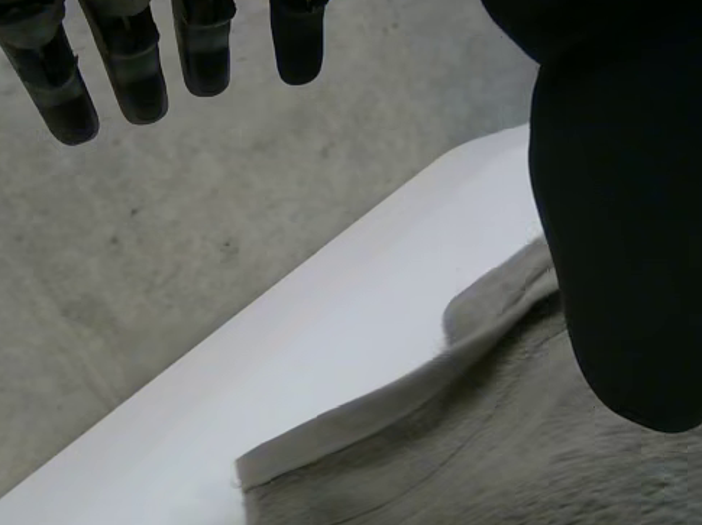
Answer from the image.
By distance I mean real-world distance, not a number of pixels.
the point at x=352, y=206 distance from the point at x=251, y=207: 16.2 cm
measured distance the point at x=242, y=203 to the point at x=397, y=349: 34.8 cm
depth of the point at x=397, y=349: 43.8 cm
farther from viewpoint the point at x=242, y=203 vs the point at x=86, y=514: the point at x=242, y=203
